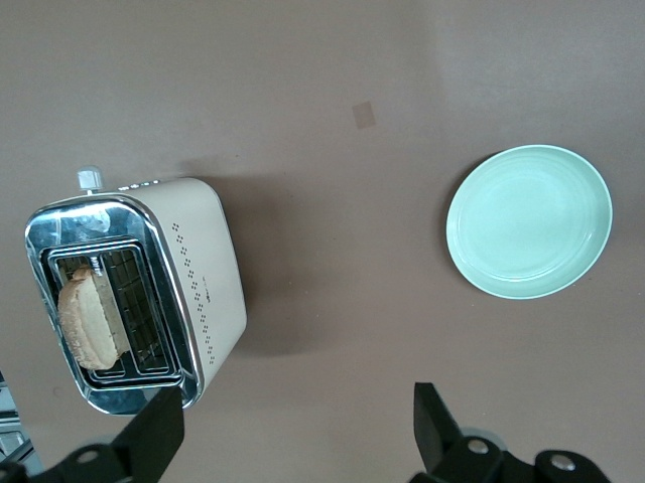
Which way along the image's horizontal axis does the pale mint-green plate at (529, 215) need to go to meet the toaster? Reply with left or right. left
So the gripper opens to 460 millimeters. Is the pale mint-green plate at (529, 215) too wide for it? nope
